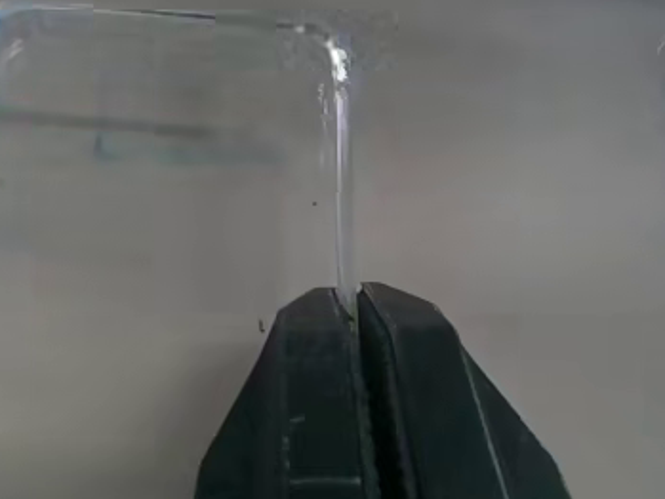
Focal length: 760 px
Q1. What's the depth of the phone case at (126,227) in this frame, in meters? Tell me briefly.
A1. 0.117 metres.

Q2. What's farther from the viewpoint: the surface at (422,366) or the surface at (2,450)? Tell me briefly.
A2. The surface at (2,450), I'd say.

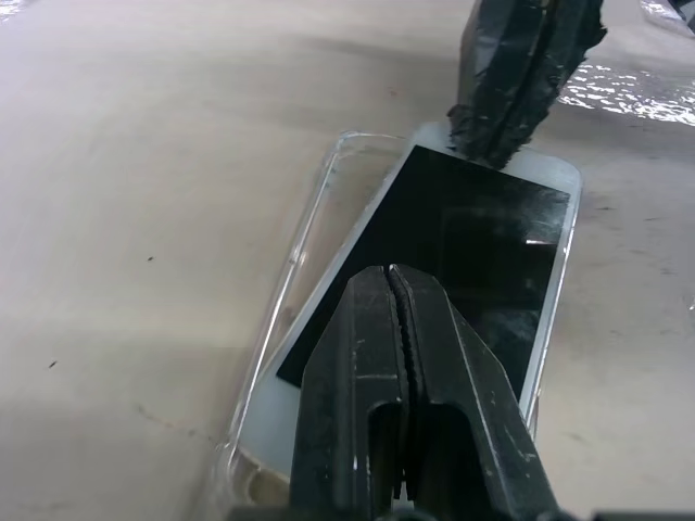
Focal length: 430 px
Q3. What's the depth of the surface at (275,365) in this frame, in meters? Tell me briefly.
A3. 0.098 metres.

Q4. What's farther from the viewpoint: the surface at (199,340) or the surface at (419,165)? Tell me briefly.
A4. The surface at (419,165), I'd say.

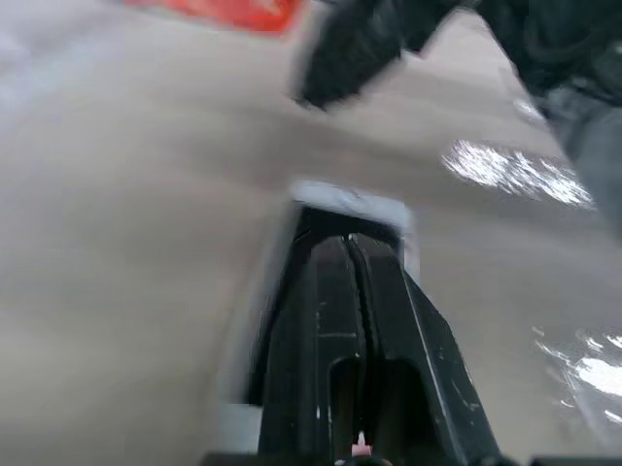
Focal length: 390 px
Q5. What's the depth of the surface at (94,385) in this frame, in meters? Tell me briefly.
A5. 0.118 metres.

Q6. What's farther from the viewpoint: the surface at (330,213) or the surface at (359,351)? Tell me briefly.
A6. The surface at (330,213), I'd say.

